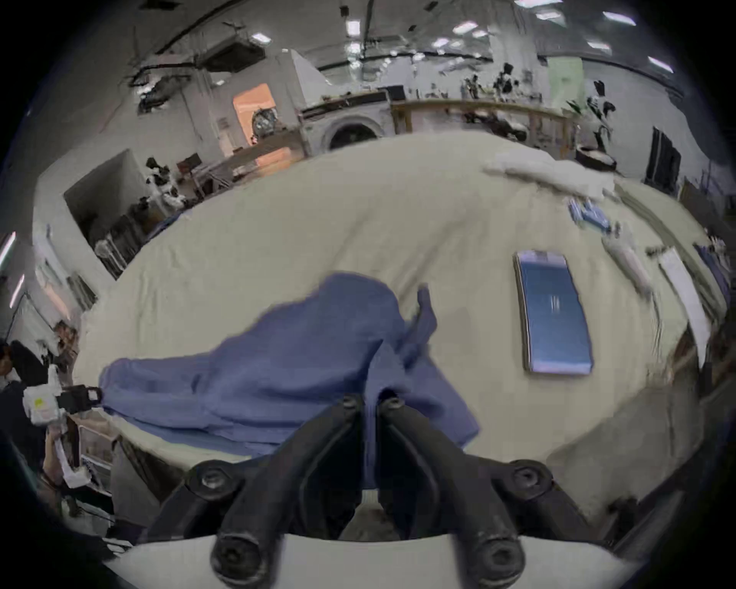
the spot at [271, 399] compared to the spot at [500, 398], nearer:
the spot at [500, 398]
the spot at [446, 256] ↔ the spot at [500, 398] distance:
0.17 m
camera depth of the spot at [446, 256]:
0.25 m
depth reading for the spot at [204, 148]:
3.90 m
